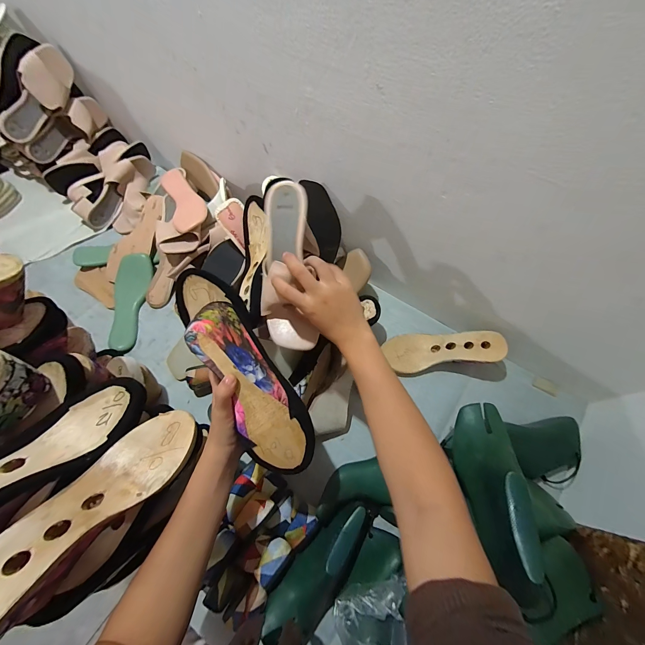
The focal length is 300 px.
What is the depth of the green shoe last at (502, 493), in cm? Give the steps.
Opposite edges: (464, 406), (538, 605)
Actual size ≈ 29.1 cm
Size in the image = √((538 − 464)² + (605 − 406)²) = 212 px
Distance from the camera = focal length × actual size ÷ size in the image = 300 × 29.1 ÷ 212 = 41.2 cm
